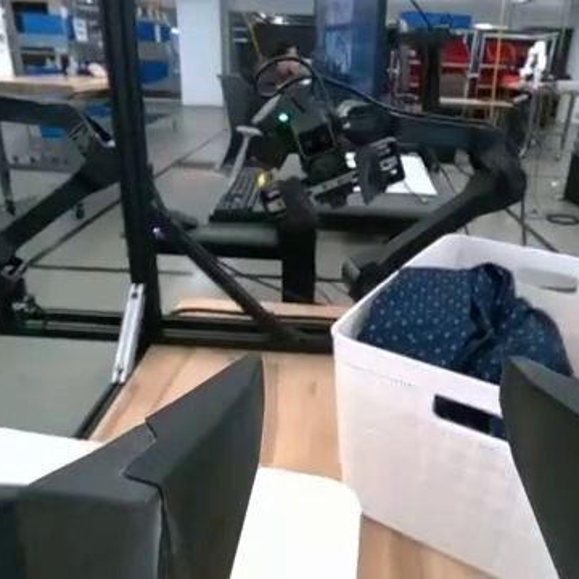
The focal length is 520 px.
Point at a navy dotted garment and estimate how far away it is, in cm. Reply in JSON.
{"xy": [451, 320], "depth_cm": 49.7}
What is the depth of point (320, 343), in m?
0.848
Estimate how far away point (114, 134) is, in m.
0.725
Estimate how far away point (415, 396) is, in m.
0.454
